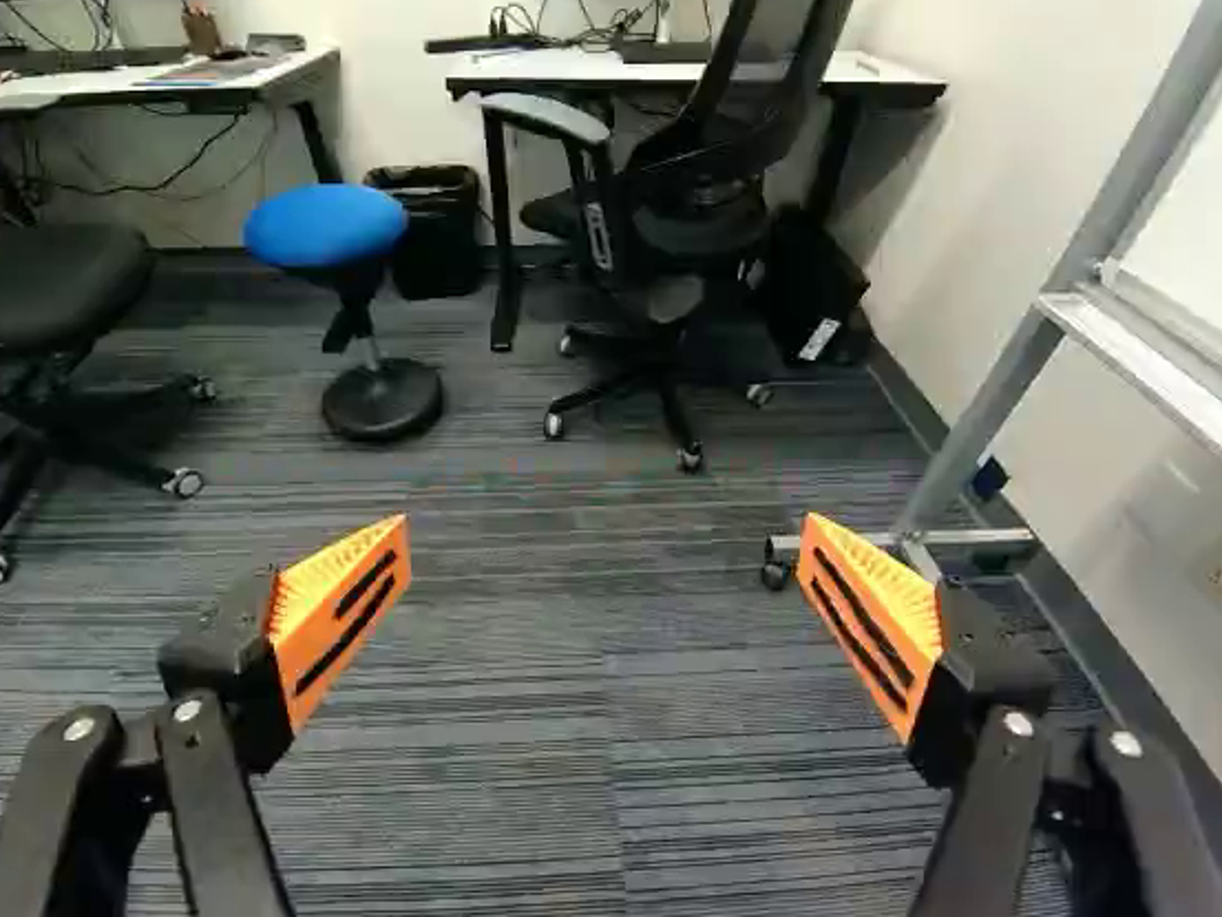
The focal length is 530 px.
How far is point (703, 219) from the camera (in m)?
1.080
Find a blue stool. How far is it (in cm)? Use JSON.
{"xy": [332, 233], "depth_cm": 104.2}
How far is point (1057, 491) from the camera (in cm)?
103.3
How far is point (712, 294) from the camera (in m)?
2.041
